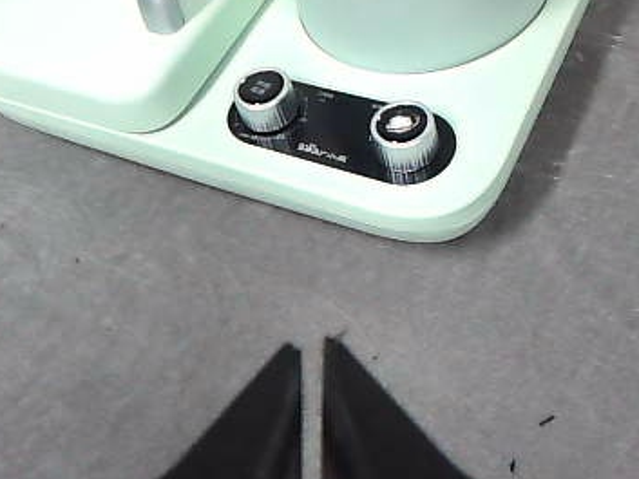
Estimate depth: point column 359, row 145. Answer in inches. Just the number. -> 16.9
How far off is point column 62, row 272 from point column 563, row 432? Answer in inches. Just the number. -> 11.8
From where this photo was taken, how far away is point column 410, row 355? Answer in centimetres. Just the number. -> 42.1
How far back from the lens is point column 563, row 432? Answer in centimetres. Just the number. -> 38.4
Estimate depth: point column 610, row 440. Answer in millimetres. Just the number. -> 379
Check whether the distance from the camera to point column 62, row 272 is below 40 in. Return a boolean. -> true
